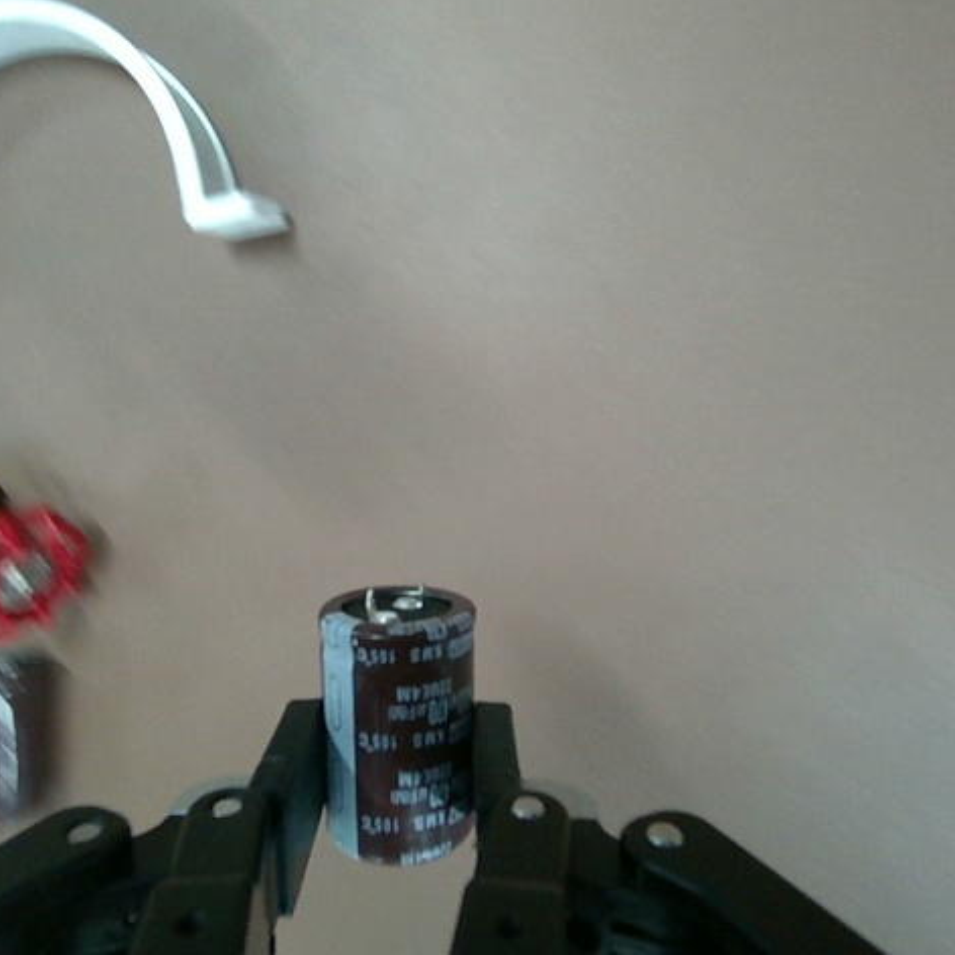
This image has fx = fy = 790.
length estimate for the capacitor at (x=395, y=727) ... 5.2 cm
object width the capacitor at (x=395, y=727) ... 2.7 cm
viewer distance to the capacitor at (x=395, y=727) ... 14.1 cm
